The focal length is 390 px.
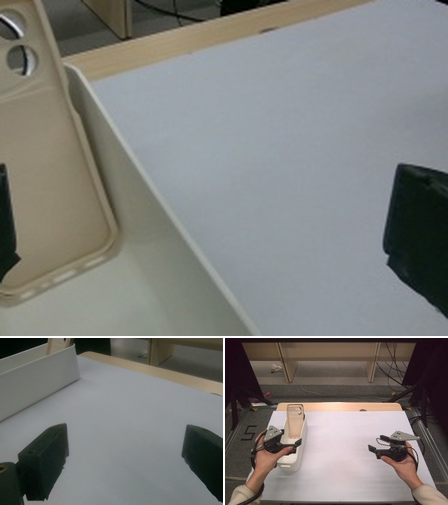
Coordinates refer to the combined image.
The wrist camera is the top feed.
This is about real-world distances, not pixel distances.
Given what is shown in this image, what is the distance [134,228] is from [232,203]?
92 mm

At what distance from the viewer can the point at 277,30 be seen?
1.811ft

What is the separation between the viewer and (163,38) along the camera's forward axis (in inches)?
20.12

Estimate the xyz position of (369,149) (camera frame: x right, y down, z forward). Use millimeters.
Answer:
(124, -17, 361)

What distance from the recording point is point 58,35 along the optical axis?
175.7 centimetres

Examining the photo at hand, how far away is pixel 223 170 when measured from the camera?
1.050 feet

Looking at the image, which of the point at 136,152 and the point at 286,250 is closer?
the point at 286,250

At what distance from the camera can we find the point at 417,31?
536 mm

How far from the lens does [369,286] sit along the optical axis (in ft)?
0.87

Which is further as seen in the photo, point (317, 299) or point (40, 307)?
point (317, 299)

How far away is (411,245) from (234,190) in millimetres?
217

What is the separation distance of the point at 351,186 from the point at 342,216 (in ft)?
0.11

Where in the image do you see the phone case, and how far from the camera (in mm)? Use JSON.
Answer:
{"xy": [9, 141], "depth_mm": 211}

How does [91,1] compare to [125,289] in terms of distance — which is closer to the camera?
[125,289]

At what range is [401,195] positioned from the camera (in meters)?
0.09

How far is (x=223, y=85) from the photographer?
0.41 m

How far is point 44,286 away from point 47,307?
0.01 m

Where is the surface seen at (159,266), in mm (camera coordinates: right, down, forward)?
(-34, 51, 203)
